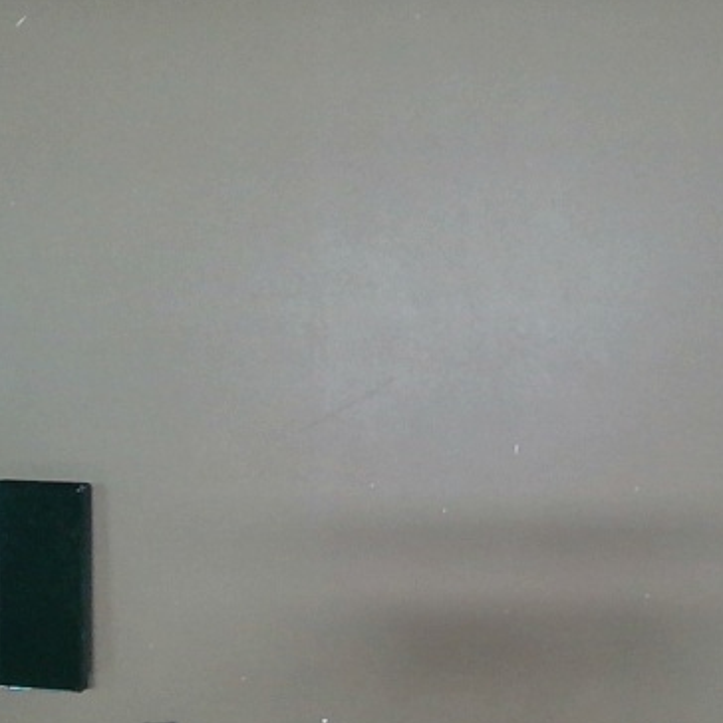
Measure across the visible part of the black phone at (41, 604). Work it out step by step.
True size ≈ 15.7 cm
Edge pixels: (41, 481), (41, 688)
Size in the image = 688 - 481 = 207 px
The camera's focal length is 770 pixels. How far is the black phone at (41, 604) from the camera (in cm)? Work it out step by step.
Depth = focal length * true size / size in the image = 770 * 15.7 / 207 = 58.4 cm
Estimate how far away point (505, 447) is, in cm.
55.8
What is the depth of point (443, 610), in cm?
56.9
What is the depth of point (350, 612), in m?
0.571
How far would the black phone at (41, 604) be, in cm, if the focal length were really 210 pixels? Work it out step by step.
Depth = focal length * true size / size in the image = 210 * 15.7 / 207 = 15.9 cm
